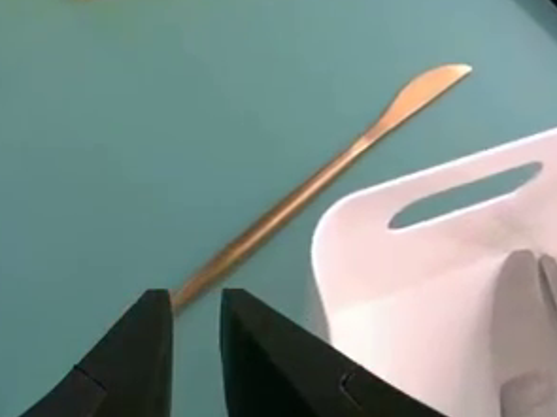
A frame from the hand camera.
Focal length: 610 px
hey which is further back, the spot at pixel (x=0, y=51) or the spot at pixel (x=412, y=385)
The spot at pixel (x=0, y=51)

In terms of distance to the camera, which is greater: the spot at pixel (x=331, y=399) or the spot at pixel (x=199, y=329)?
The spot at pixel (x=199, y=329)

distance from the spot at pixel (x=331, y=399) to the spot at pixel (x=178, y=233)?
Around 21 cm

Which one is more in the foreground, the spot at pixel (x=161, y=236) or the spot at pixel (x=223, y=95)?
The spot at pixel (x=161, y=236)

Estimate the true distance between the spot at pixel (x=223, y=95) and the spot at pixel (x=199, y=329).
Around 13 cm

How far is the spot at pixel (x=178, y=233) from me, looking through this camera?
Around 27 cm

